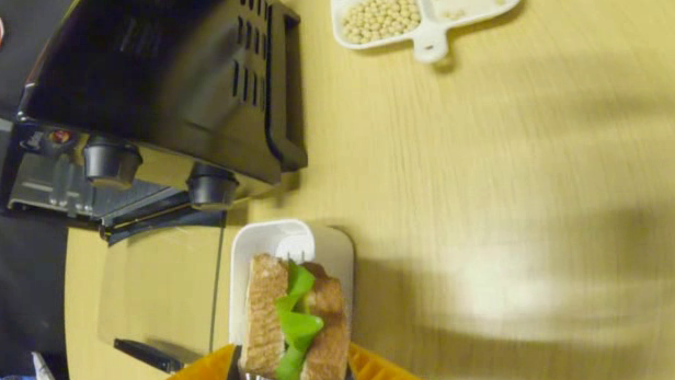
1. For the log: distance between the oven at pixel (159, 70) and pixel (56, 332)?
Around 135.5 centimeters
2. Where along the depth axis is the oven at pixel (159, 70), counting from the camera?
Around 17.8 centimeters
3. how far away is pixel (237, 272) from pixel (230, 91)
Around 13.8 centimeters
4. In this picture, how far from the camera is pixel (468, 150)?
Around 20.3 centimeters
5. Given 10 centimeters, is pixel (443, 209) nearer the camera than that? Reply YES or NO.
NO
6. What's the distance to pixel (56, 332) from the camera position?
Around 89.4 centimeters
